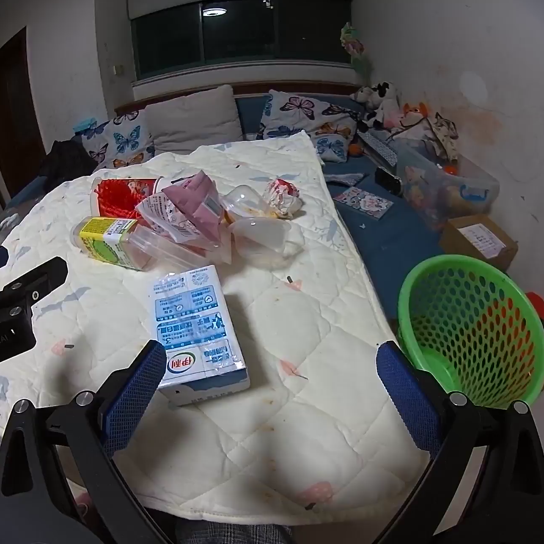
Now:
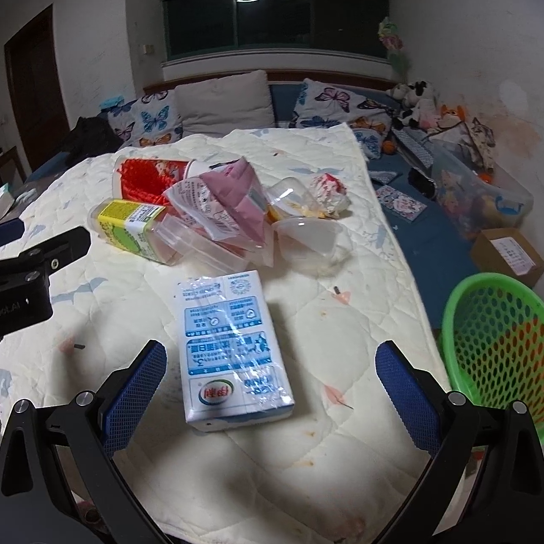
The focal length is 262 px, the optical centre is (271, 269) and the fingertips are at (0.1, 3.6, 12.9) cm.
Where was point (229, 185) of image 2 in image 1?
[187, 195]
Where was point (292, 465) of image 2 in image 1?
[255, 431]
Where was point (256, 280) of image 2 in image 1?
[213, 273]
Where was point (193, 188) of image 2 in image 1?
[160, 202]
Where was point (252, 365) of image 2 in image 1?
[210, 339]
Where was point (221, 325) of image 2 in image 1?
[185, 310]
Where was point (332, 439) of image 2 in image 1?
[291, 406]
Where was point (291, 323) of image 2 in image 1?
[249, 310]
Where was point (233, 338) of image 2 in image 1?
[194, 319]
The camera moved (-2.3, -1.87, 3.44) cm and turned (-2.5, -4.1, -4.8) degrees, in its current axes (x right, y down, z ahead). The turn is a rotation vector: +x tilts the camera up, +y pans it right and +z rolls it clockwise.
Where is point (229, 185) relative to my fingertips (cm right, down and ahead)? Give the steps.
In image 1: (187, 195)
Lens distortion: too large to triangulate
Depth by eye ≈ 19.6 cm
Right of the camera ≈ -3.3 cm
Down from the camera ≈ -6.6 cm
Offset = (right, down, depth) − fingertips = (-3.3, -6.6, 19.6) − (0.1, 3.6, 12.9) = (-3.4, -10.2, 6.7) cm
If I closed now, would that point be between the fingertips? no
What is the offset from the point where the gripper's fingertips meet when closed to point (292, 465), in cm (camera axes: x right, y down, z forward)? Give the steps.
In image 1: (255, 431)
Lens distortion: too large to triangulate
Depth by eye ≈ 13.6 cm
Right of the camera ≈ 1.4 cm
Down from the camera ≈ 12.9 cm
Offset = (right, down, depth) − fingertips = (1.4, 12.9, 13.6) − (0.1, 3.6, 12.9) = (1.3, 9.3, 0.7) cm
If I closed now, would that point be between the fingertips? no
